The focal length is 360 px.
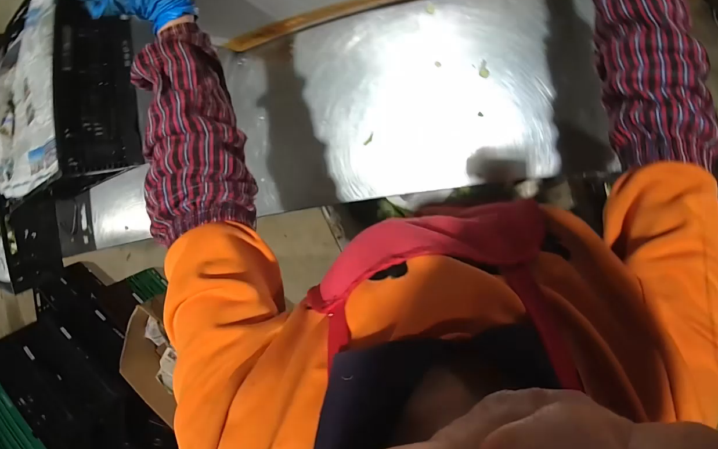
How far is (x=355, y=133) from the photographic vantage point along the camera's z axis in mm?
581

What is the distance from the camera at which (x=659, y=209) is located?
177mm

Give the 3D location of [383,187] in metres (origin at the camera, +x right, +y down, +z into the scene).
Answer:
(0.040, -0.061, 0.589)

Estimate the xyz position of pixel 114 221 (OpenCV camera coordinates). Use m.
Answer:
(-0.658, -0.019, 0.802)

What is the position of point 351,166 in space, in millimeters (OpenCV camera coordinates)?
(-12, -97, 591)

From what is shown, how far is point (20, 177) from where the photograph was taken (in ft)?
1.794

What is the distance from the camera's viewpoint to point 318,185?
640 millimetres

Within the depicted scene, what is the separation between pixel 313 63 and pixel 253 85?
4.94 inches

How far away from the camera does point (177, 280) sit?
0.806 ft

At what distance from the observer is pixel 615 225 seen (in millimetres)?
231

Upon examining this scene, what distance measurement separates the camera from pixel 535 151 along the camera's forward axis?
1.656 feet

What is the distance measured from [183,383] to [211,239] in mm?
115

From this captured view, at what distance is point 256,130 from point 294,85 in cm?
10.8

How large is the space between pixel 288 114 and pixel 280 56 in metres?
0.114

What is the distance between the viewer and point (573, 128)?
497 mm

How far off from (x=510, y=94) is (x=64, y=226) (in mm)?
1246

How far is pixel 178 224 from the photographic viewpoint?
0.928 feet
